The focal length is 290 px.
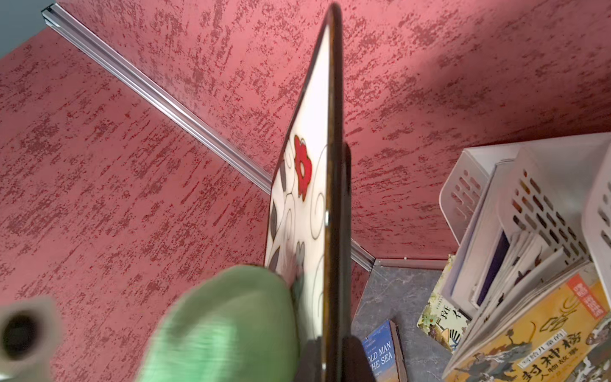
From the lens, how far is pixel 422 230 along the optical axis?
62.4 cm

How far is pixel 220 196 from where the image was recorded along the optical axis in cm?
75.0

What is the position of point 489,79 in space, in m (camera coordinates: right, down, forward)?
(0.199, -0.112, 0.293)

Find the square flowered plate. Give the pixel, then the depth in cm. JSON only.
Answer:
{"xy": [333, 154], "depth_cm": 8.3}

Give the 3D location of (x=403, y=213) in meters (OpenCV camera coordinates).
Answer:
(0.214, 0.045, 0.603)

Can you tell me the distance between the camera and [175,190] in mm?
706

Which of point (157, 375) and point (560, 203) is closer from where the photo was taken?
point (157, 375)

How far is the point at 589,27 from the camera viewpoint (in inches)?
8.60

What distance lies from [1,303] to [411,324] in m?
0.782

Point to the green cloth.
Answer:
(218, 340)

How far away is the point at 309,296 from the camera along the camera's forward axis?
0.106 meters

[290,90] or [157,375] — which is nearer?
[157,375]

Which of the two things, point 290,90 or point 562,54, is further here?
point 290,90

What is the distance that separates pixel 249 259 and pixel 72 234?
361 mm

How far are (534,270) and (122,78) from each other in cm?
82.6

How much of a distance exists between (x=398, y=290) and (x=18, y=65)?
93.8 cm

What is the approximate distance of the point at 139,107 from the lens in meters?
0.701

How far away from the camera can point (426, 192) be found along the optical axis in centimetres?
50.8

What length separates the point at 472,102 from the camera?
324 mm
